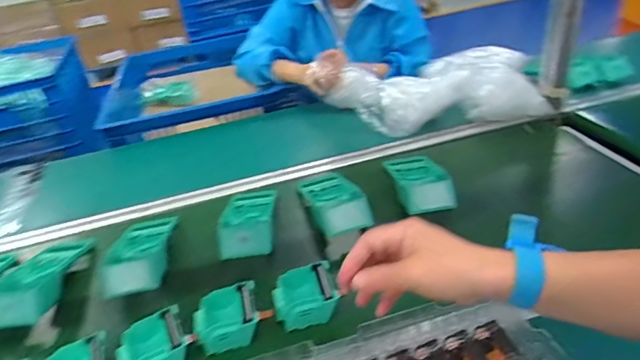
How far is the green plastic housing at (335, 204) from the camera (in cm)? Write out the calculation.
Endpoints: (309, 211), (365, 194)
Physical size ≈ 10.5 cm
Size in pixels = sqrt((365 - 309)^2 + (211 - 194)^2) = 59 px
Focal length ≈ 460 px
Depth = focal length * physical size / size in pixels = 460 * 10.5 / 59 = 81.9 cm
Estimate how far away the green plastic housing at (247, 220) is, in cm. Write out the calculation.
Endpoints: (247, 193), (247, 257)
Physical size ≈ 10.9 cm
Size in pixels = 257 - 193 = 64 px
Depth = focal length * physical size / size in pixels = 460 * 10.9 / 64 = 78.3 cm
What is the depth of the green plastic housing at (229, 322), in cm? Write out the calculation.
Endpoints: (224, 287), (224, 352)
Physical size ≈ 8.5 cm
Size in pixels = 352 - 287 = 65 px
Depth = focal length * physical size / size in pixels = 460 * 8.5 / 65 = 60.2 cm
